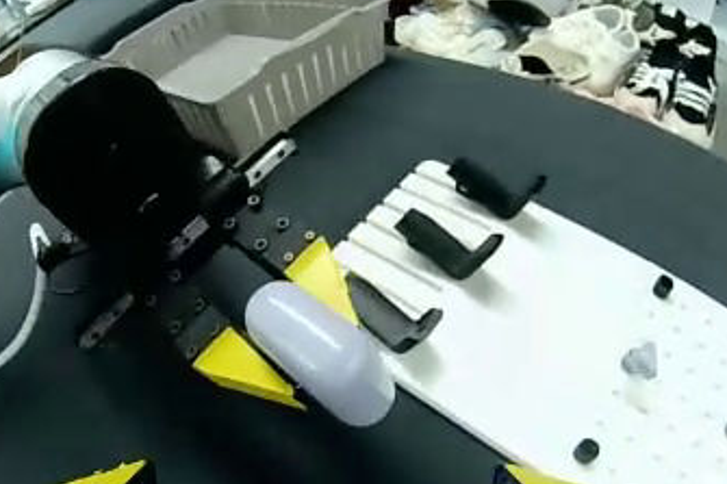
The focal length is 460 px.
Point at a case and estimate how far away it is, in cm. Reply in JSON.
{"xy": [317, 357], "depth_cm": 12.7}
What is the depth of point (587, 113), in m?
0.351
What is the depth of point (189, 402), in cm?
27.8
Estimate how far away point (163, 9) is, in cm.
102.7
